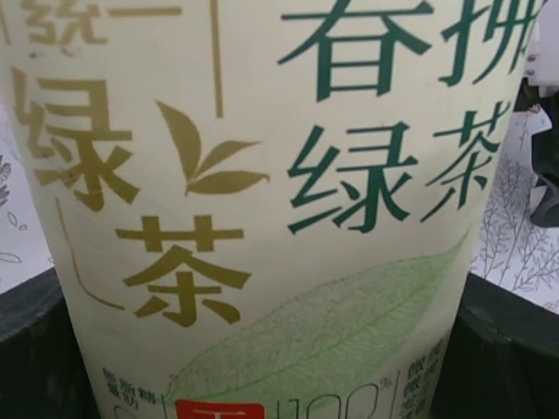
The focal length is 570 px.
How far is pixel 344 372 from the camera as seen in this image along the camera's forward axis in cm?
7.7

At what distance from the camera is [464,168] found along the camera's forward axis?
6.7cm

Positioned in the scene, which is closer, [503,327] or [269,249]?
[269,249]

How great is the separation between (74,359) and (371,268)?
5.1cm

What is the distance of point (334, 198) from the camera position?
0.062 m

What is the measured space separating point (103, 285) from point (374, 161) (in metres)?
0.036

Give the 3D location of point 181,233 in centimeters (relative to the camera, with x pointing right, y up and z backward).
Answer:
(-1.1, -0.3, -6.2)

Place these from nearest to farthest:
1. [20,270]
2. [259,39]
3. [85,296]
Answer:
[259,39], [85,296], [20,270]

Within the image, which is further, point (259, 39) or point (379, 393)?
point (379, 393)

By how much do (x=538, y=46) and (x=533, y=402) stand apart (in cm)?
20.3

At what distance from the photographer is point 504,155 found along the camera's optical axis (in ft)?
1.275

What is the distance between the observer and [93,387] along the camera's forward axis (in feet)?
0.296

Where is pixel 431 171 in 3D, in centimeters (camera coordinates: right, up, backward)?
(1.7, 0.4, -6.4)

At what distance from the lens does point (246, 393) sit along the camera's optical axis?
7.5cm

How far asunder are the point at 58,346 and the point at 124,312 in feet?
0.069

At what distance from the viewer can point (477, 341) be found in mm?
84

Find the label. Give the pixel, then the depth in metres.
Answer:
[265,101], 0.054 metres

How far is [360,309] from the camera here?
72mm
